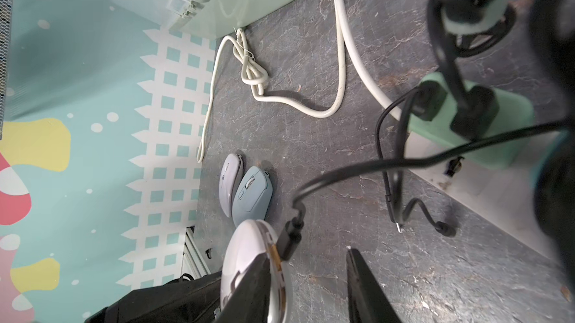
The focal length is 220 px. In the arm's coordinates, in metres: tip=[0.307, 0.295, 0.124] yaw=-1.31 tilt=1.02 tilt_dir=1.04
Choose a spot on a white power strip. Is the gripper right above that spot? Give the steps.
White power strip: pixel (496, 193)
Going straight down, the gripper lands at: (417, 237)
Error right in the image ~ 0.055 m
Error up in the image ~ 0.032 m
Image right, in the arm's axes = (cos(yaw), sin(yaw)) = (cos(-1.31), sin(-1.31)) = (0.258, -0.966)
Image up, in the arm's axes = (-sin(yaw), cos(yaw)) = (0.966, 0.258)
Move = error right * image right + error up * image up = 0.055 * (0.258, -0.966) + 0.032 * (0.966, 0.258) = (0.045, -0.045) m
Goal = tip + move = (0.307, 0.295) + (0.045, -0.045) = (0.352, 0.250) m
Length of the move = sqrt(0.045**2 + (-0.045)**2) = 0.064 m
Lined up (within 0.02 m)? 0.064 >= 0.02, so no
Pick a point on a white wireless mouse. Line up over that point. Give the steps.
White wireless mouse: pixel (232, 169)
Going straight down, the gripper lands at: (417, 237)
Error right in the image ~ -0.304 m
Error up in the image ~ 0.068 m
Image right, in the arm's axes = (cos(yaw), sin(yaw)) = (cos(-1.31), sin(-1.31)) = (0.258, -0.966)
Image up, in the arm's axes = (-sin(yaw), cos(yaw)) = (0.966, 0.258)
Move = error right * image right + error up * image up = -0.304 * (0.258, -0.966) + 0.068 * (0.966, 0.258) = (-0.013, 0.311) m
Goal = tip + move = (0.307, 0.295) + (-0.013, 0.311) = (0.294, 0.606) m
Length of the move = sqrt((-0.013)**2 + 0.311**2) = 0.311 m
Lined up before the move (within 0.02 m)? 0.311 >= 0.02, so no
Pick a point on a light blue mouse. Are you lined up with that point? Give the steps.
Light blue mouse: pixel (254, 193)
Going straight down, the gripper lands at: (417, 237)
Error right in the image ~ -0.211 m
Error up in the image ~ 0.029 m
Image right, in the arm's axes = (cos(yaw), sin(yaw)) = (cos(-1.31), sin(-1.31)) = (0.258, -0.966)
Image up, in the arm's axes = (-sin(yaw), cos(yaw)) = (0.966, 0.258)
Move = error right * image right + error up * image up = -0.211 * (0.258, -0.966) + 0.029 * (0.966, 0.258) = (-0.026, 0.211) m
Goal = tip + move = (0.307, 0.295) + (-0.026, 0.211) = (0.281, 0.506) m
Length of the move = sqrt((-0.026)**2 + 0.211**2) = 0.213 m
Lined up (within 0.02 m)? 0.213 >= 0.02, so no
